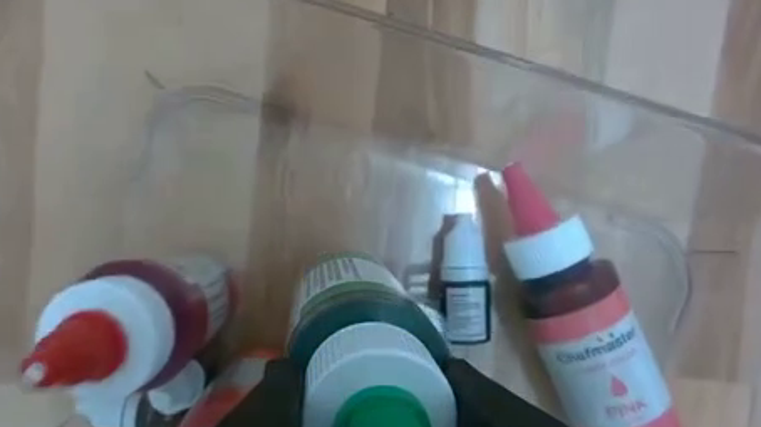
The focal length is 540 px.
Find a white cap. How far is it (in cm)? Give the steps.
Position in the image: (545, 252)
Opposite edges: (510, 265), (586, 236)
Apparent span = sqrt((586 - 510)^2 + (265 - 236)^2) = 81 px
Real span: about 2.7 cm
Distance from the camera = focal length * real span / apparent span = 540 * 2.7 / 81 = 18.0 cm
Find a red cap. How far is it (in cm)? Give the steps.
Position in the image: (79, 352)
Opposite edges: (27, 356), (126, 339)
Apparent span = sqrt((126 - 27)^2 + (356 - 339)^2) = 100 px
Real span: about 1.9 cm
Distance from the camera = focal length * real span / apparent span = 540 * 1.9 / 100 = 10.3 cm
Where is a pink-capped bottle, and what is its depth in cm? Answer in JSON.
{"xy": [587, 332], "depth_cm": 18.4}
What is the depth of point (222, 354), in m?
0.220
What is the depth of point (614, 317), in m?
0.183
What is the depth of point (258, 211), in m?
0.215
